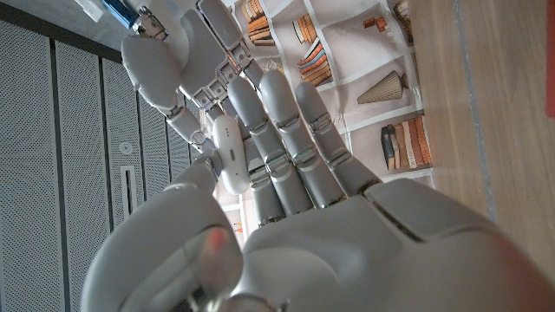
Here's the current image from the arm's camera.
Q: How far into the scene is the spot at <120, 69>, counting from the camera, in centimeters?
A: 126 centimeters
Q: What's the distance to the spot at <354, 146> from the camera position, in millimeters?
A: 609 millimeters
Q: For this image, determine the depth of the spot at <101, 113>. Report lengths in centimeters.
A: 114 centimeters
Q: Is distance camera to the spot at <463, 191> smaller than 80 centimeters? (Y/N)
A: Y
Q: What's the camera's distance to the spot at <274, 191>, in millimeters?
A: 115 millimeters
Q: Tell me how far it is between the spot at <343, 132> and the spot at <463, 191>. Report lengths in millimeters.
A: 330 millimeters
